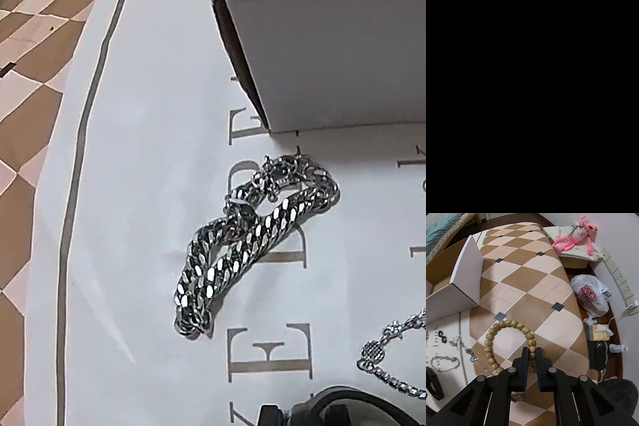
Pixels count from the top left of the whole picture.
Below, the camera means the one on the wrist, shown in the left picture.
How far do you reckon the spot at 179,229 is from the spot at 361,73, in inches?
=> It's about 3.4 inches.
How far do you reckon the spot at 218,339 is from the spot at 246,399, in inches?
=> It's about 0.9 inches.
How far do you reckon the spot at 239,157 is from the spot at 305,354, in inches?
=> It's about 3.1 inches.
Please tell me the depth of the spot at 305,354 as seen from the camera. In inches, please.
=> Close to 4.9 inches.
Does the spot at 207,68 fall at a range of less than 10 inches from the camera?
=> Yes.
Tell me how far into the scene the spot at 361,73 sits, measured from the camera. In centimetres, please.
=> Estimated at 12.5 centimetres.
